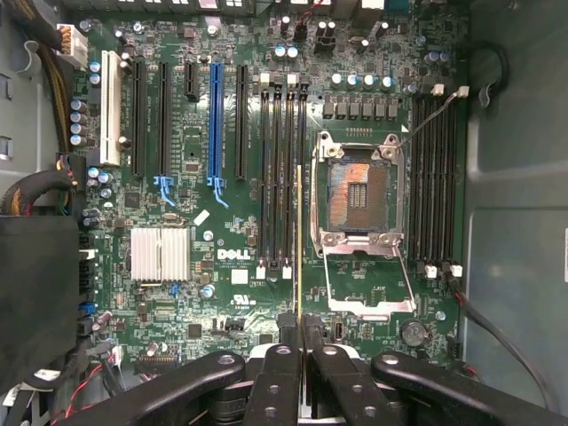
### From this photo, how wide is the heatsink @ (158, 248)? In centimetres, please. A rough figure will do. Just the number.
5

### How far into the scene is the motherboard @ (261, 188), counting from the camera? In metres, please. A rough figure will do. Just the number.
0.28

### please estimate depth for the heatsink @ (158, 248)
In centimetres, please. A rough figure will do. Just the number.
28

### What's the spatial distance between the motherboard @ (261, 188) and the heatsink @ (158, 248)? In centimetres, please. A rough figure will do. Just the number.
10

